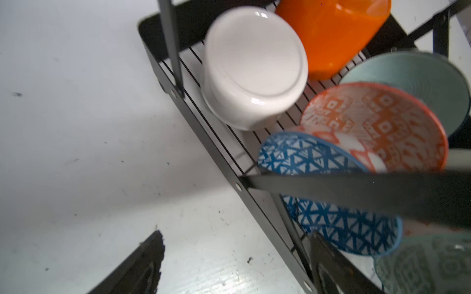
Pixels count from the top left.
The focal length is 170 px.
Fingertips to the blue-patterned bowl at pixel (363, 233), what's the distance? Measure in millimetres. roughly 116 millimetres
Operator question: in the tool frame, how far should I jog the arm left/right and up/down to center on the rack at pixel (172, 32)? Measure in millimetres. To center the rack at pixel (172, 32) on the tool axis, the gripper moves 31 millimetres to the left and 97 millimetres up.
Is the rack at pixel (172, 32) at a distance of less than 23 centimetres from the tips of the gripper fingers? Yes
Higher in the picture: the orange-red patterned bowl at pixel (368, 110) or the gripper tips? In the picture, the orange-red patterned bowl at pixel (368, 110) appears higher than the gripper tips.
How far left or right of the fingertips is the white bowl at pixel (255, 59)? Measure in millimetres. 21 millimetres to the right, more or less.
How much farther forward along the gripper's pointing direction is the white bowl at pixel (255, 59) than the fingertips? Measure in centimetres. Approximately 10.2 centimetres.
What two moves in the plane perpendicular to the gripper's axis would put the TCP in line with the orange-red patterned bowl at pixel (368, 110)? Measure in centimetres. The alignment correction needed for the orange-red patterned bowl at pixel (368, 110) in the gripper's own frame is 14.9 centimetres to the right and 3.6 centimetres up.
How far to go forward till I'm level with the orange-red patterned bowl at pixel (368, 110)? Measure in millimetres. Roughly 114 millimetres ahead of the tips.
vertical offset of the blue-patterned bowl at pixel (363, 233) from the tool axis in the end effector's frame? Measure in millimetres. The up/down move of the end effector in its own frame that lines it up with the blue-patterned bowl at pixel (363, 233) is 35 millimetres down.
